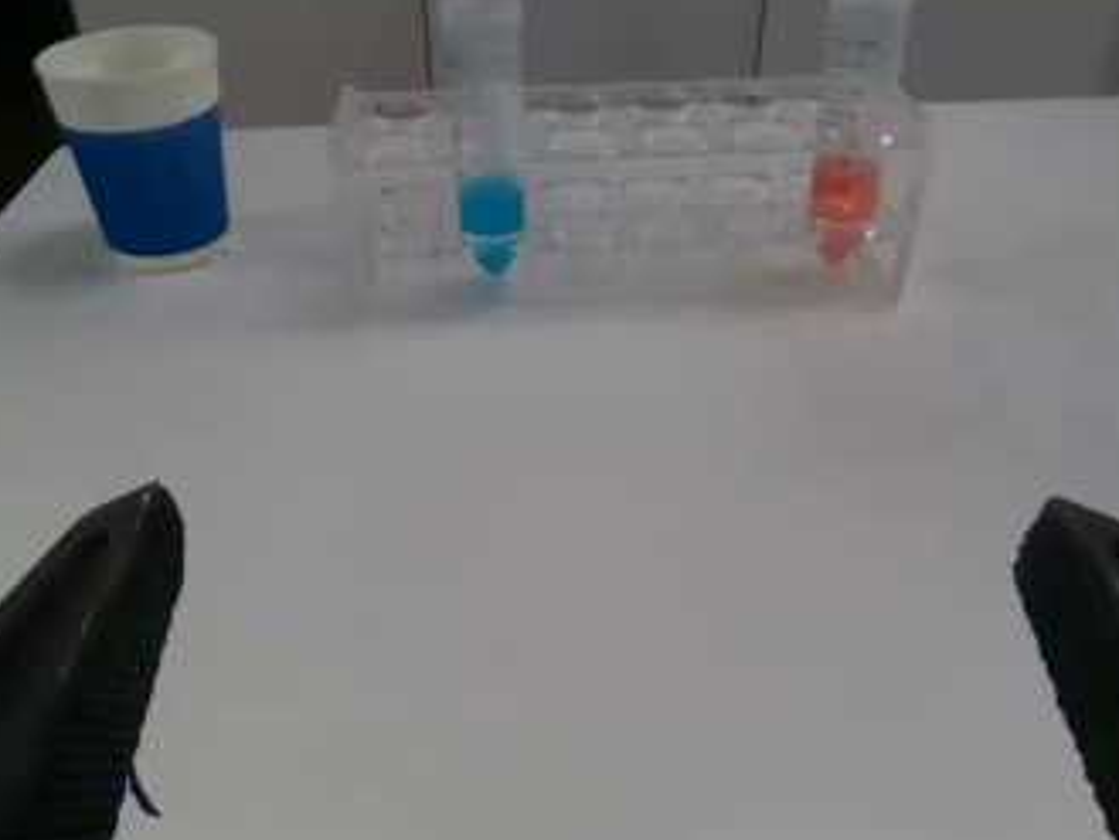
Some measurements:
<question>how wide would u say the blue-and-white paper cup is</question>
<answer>approximately 6 centimeters</answer>
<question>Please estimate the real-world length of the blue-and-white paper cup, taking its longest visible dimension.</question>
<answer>approximately 10 centimeters</answer>
